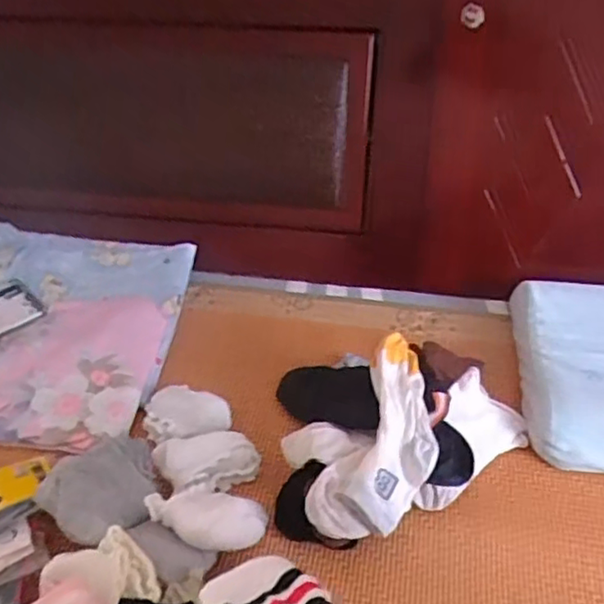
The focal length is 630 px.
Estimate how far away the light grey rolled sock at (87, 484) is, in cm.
56.0
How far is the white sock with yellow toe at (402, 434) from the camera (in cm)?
58.9
